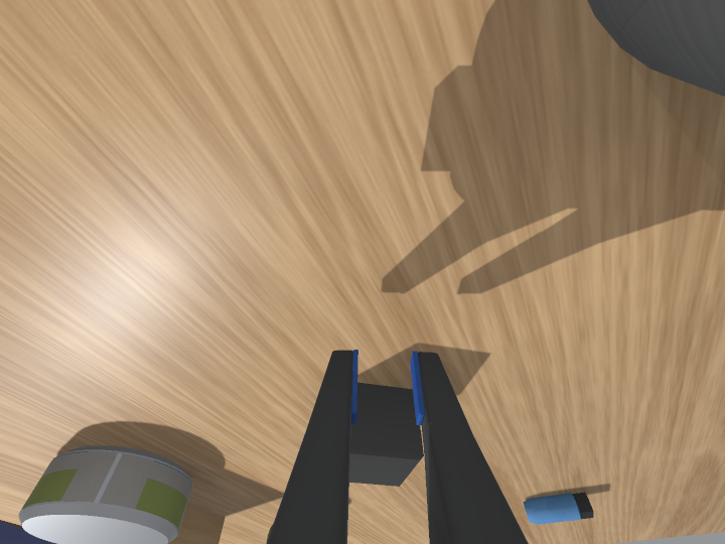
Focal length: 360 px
How far back from the lens is the spot at pixel x=37, y=525?
=> About 19.9 centimeters.
Out of the can at x=108, y=498 and the plug at x=558, y=508, which is closer in?
=> The can.
Between the spot at pixel x=687, y=303 and the spot at pixel x=370, y=237, which is nearer the lens?
=> The spot at pixel x=370, y=237.
For this image, determine the depth of the block at x=384, y=436.
=> About 15.2 centimeters.
Depth of the spot at pixel x=229, y=373 minus depth of the spot at pixel x=433, y=129?
=> About 7.1 centimeters.
please estimate depth for the spot at pixel x=233, y=372
=> About 16.5 centimeters.
please estimate depth for the spot at pixel x=118, y=381
=> About 16.9 centimeters.
